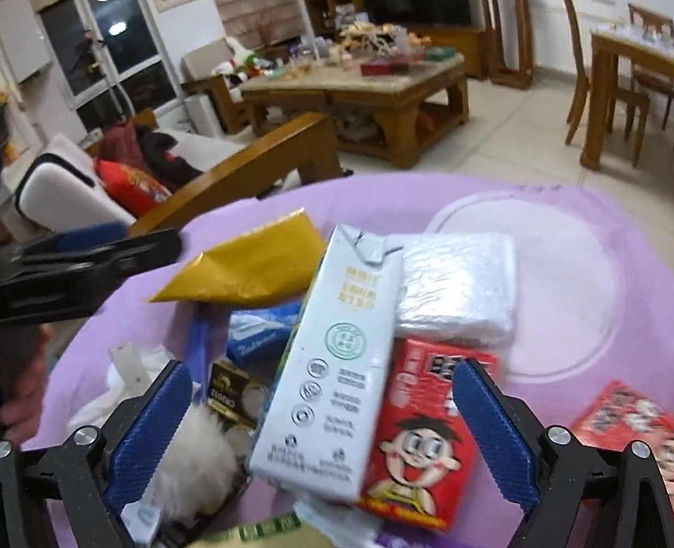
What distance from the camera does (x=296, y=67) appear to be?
199.8 cm

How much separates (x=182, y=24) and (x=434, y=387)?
12.073 feet

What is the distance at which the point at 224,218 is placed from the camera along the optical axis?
34.6 centimetres

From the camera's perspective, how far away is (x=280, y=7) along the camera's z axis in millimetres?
2986

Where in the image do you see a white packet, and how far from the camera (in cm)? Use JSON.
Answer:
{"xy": [458, 286], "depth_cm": 19.8}

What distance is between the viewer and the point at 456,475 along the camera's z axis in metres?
0.12

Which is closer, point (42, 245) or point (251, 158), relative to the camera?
point (42, 245)

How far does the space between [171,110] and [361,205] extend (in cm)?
329.9

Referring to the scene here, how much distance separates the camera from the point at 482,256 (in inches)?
8.51

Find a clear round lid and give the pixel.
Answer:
(552,281)

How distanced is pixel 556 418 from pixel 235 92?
2.82m

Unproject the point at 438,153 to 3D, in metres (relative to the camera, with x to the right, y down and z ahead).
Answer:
(0.564, -0.661, 1.745)

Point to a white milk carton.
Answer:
(343, 374)

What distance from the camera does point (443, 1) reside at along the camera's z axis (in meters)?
2.26

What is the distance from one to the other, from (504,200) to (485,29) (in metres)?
3.05

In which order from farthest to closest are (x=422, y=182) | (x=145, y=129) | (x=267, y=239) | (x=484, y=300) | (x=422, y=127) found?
(x=422, y=127)
(x=145, y=129)
(x=422, y=182)
(x=267, y=239)
(x=484, y=300)

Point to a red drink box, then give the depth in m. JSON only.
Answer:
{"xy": [425, 435], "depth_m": 0.137}

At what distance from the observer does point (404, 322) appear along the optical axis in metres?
0.18

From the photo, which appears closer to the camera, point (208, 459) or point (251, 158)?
point (208, 459)

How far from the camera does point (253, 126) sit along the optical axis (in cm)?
232.4

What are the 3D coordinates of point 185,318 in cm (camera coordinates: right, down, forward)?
(-11.9, 3.5, 24.9)
